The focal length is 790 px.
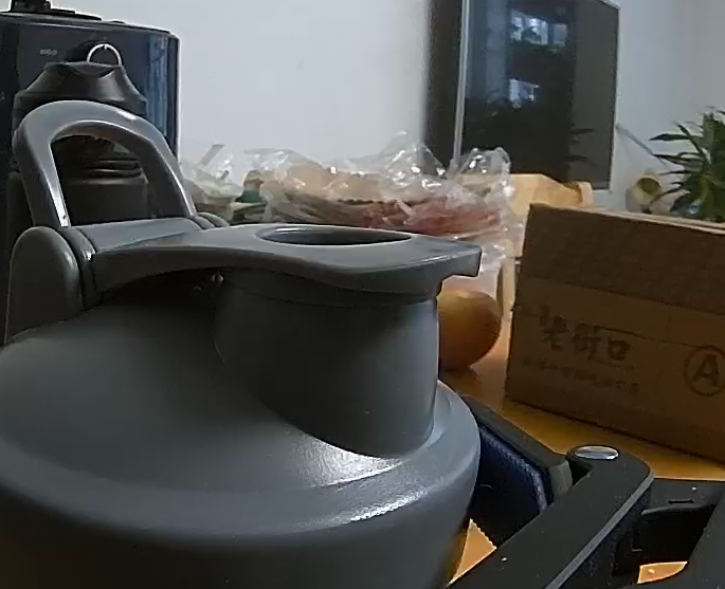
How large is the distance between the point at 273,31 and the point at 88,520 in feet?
4.32

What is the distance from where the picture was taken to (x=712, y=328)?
0.56 meters

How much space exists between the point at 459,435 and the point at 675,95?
329.6cm

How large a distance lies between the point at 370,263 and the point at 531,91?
6.317ft

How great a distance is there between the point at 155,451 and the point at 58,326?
3.0cm

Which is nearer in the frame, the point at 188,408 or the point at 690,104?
the point at 188,408

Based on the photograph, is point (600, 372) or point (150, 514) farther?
point (600, 372)

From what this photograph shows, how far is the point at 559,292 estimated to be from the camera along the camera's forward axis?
638mm

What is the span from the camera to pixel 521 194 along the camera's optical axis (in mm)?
879

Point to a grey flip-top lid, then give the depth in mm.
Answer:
[209,464], 92 mm

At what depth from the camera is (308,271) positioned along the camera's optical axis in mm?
95

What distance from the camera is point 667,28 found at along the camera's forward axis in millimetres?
2896

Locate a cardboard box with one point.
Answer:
(653,327)

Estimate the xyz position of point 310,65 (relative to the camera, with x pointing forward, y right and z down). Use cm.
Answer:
(139.1, -8.8, -41.5)

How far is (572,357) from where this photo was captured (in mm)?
637

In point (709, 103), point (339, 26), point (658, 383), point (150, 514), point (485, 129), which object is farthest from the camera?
point (709, 103)

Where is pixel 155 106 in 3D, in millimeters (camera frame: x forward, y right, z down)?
(639, -174, -160)

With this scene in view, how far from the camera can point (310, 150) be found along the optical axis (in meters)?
1.44

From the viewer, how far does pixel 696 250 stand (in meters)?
0.56
